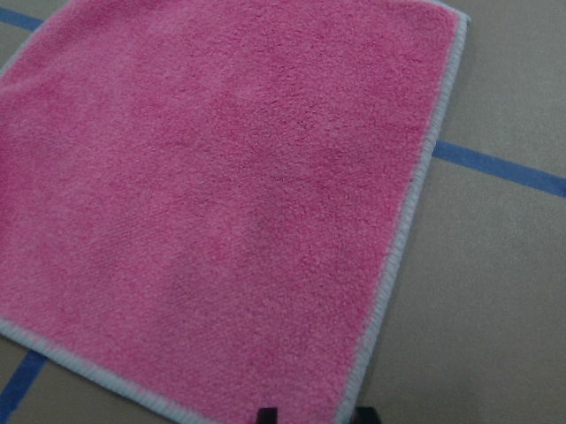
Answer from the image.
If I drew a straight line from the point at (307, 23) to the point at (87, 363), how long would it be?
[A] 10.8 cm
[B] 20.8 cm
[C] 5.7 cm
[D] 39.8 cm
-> B
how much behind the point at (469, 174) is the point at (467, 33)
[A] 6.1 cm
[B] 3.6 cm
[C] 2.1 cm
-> B
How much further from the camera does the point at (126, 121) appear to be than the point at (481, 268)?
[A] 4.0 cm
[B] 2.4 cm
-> A
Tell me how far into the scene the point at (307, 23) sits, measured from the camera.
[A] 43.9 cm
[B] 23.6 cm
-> B
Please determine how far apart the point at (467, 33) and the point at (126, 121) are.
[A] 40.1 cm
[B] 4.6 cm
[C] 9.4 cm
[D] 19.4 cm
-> D
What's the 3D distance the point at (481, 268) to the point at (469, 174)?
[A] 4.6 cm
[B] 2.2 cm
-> A
